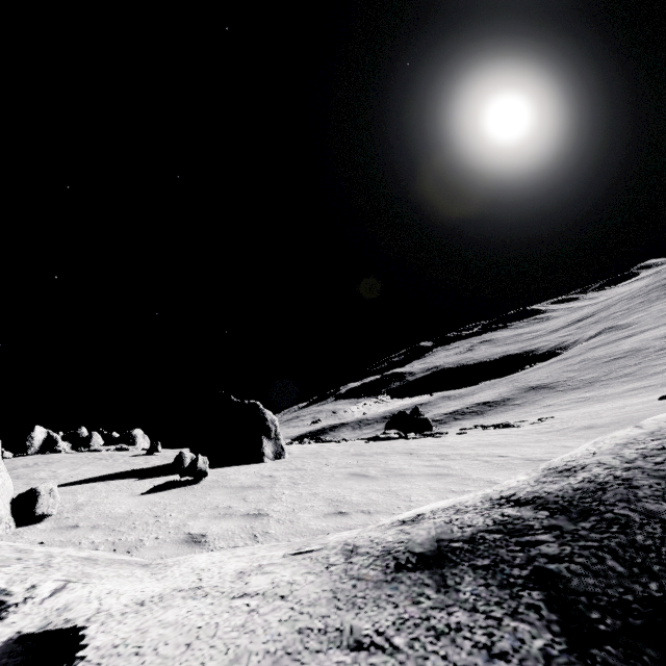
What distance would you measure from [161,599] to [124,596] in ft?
0.88

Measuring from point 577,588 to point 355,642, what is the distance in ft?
3.49

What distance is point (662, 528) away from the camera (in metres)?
1.67

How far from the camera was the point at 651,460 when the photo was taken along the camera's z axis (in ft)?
7.04

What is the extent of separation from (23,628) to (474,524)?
273cm

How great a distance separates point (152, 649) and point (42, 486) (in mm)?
6259

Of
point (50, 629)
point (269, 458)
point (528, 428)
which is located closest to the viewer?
point (50, 629)

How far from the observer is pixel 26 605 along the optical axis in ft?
6.72

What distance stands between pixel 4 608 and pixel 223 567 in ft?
4.14

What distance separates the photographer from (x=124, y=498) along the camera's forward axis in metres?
6.98

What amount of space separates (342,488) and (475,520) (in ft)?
16.4

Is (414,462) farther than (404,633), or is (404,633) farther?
(414,462)

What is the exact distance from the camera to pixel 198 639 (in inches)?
64.0

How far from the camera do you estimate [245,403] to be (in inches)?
485

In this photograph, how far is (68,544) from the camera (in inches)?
185

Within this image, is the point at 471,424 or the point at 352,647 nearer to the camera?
the point at 352,647

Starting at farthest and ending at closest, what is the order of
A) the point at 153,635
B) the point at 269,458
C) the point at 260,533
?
the point at 269,458 → the point at 260,533 → the point at 153,635

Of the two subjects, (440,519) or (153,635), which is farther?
(440,519)

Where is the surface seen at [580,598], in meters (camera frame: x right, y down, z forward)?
(1.11, 1.20, 1.50)

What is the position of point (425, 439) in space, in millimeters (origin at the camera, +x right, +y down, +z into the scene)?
(4585, 5310, 16578)

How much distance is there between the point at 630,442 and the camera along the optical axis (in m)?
2.47

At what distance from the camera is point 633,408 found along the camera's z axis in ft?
51.6

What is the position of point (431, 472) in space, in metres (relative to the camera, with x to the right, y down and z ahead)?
(2.28, 3.24, 7.72)
